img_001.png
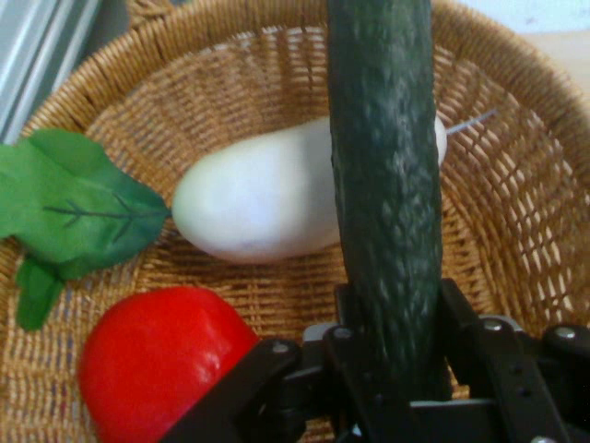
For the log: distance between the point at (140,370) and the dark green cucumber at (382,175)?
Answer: Close to 12.1 cm.
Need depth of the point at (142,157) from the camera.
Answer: Maybe 27.3 cm.
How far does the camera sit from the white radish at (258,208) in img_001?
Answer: It's 23.8 cm away.
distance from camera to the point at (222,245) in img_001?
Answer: Looks like 24.3 cm.
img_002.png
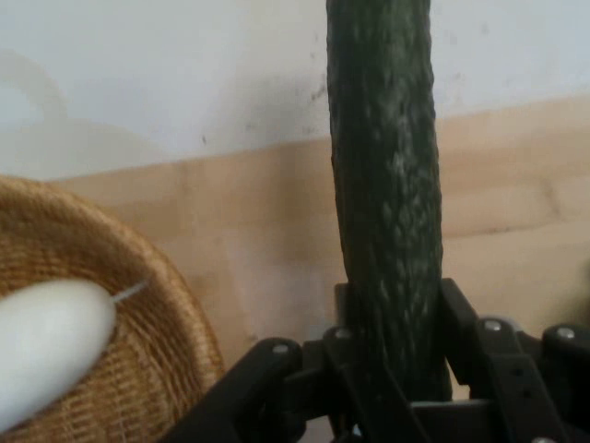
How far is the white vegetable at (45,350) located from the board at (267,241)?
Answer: Around 11.7 cm, point to point.
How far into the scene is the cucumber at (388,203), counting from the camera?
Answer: It's about 16.0 cm away.
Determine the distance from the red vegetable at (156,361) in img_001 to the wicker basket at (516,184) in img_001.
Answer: It comes to 17.3 cm.
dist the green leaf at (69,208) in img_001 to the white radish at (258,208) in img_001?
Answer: Straight line: 7.6 cm.
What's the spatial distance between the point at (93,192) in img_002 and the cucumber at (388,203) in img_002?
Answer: approx 20.9 cm
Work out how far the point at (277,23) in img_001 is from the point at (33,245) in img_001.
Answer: Around 14.6 cm.
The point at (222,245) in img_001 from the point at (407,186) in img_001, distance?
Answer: That's roughly 10.6 cm.
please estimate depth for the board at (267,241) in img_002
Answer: 29.6 cm or so.
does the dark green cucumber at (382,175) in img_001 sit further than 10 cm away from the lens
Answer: yes
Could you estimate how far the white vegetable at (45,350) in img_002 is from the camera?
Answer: I'd say 23.1 cm.
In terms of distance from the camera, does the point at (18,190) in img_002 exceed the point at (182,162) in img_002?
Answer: no
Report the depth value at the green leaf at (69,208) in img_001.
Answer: About 22.7 cm.
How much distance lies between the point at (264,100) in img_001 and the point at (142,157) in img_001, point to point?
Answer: About 6.8 cm apart.
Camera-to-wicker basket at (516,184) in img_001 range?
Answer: Close to 25.4 cm.
